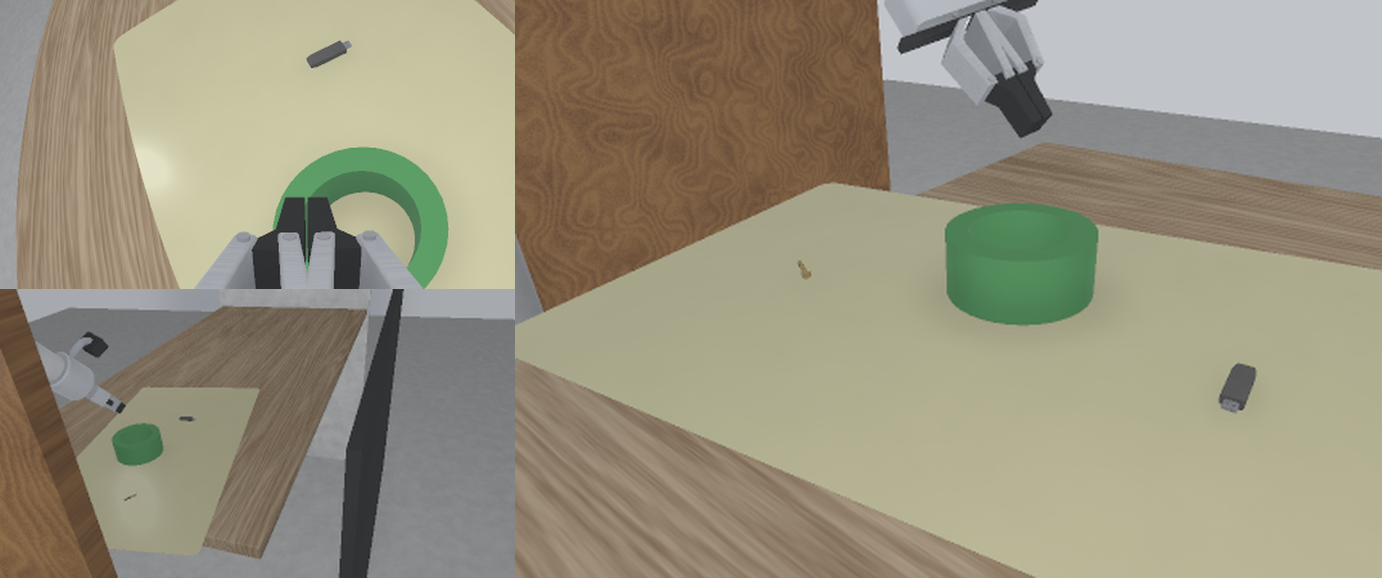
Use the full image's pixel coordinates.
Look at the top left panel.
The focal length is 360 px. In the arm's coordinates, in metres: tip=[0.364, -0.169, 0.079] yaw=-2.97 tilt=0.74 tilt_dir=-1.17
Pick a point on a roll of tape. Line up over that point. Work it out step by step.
Roll of tape: pixel (384, 181)
Going straight down, the gripper lands at: (338, 254)
Error right in the picture ≈ 0.038 m
Error up in the picture ≈ 0.042 m
Picture right, in the arm's axes = (cos(yaw), sin(yaw)) = (cos(-2.97), sin(-2.97)) = (-0.985, -0.171)
Picture up, in the arm's axes = (-sin(yaw), cos(yaw)) = (0.171, -0.985)
Move = error right × picture right + error up × picture up = 0.038 × (-0.985, -0.171) + 0.042 × (0.171, -0.985) = (-0.030, -0.048) m
Target = tip + move = (0.364, -0.169) + (-0.030, -0.048) = (0.334, -0.217) m
Distance to move = √((-0.030)² + (-0.048)²) = 0.057 m
Lined up before the move (within 0.02 m)? 0.057 ≥ 0.02, so no
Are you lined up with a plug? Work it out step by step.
Plug: pixel (328, 54)
Going straight down, the gripper lands at: (338, 254)
Error right in the picture ≈ 0.000 m
Error up in the picture ≈ 0.179 m
Picture right, in the arm's axes = (cos(yaw), sin(yaw)) = (cos(-2.97), sin(-2.97)) = (-0.985, -0.171)
Picture up, in the arm's axes = (-sin(yaw), cos(yaw)) = (0.171, -0.985)
Move = error right × picture right + error up × picture up = 0.000 × (-0.985, -0.171) + 0.179 × (0.171, -0.985) = (0.031, -0.176) m
Target = tip + move = (0.364, -0.169) + (0.031, -0.176) = (0.395, -0.345) m
Distance to move = √(0.031² + (-0.176)²) = 0.179 m
Lined up (within 0.02 m)? 0.179 ≥ 0.02, so no
